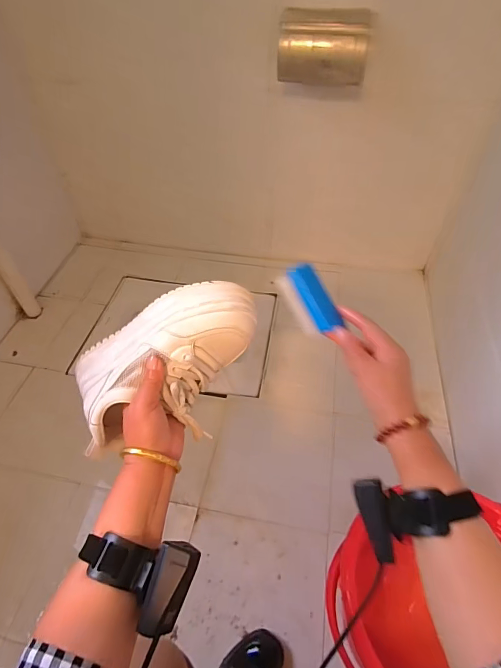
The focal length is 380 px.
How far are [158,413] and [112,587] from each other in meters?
0.152

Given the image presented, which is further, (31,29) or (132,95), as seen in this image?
(132,95)

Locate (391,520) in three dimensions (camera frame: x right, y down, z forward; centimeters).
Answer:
(12.8, 17.0, 34.4)

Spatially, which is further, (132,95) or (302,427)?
(132,95)

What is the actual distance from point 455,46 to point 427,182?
0.414 metres

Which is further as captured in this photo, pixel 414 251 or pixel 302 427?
pixel 414 251

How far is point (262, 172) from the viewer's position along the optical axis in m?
1.622

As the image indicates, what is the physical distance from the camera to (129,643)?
32.7cm

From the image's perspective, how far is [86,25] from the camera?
1135 millimetres

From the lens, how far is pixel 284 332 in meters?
1.107

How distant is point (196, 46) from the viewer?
1328 mm

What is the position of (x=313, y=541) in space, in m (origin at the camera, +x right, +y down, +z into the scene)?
(0.139, 0.461, 0.840)

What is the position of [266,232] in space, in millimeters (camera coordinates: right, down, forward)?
(72, -457, 1708)

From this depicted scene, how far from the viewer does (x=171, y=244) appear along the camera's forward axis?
166.2cm

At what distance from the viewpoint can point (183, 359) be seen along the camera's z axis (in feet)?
1.344

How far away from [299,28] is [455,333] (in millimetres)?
869

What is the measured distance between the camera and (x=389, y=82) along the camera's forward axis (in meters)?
1.380

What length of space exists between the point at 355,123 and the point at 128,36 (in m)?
0.855

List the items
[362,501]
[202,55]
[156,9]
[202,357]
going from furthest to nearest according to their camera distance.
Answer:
1. [202,55]
2. [156,9]
3. [202,357]
4. [362,501]

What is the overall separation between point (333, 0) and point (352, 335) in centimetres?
143.9

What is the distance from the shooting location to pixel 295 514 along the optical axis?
874mm

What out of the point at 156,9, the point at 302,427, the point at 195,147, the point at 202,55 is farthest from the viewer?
the point at 195,147

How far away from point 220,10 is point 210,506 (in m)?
1.553
